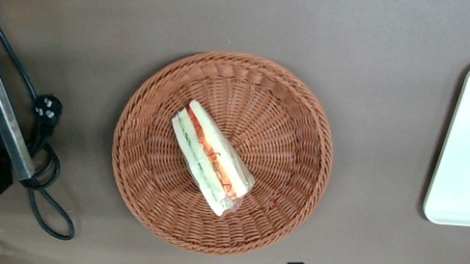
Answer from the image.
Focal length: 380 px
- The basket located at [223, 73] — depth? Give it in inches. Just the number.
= 19.4
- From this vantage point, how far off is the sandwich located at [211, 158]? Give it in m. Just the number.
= 0.460
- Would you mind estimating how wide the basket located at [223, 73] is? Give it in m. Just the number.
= 0.293
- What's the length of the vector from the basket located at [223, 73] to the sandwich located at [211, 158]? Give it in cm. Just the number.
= 11.7
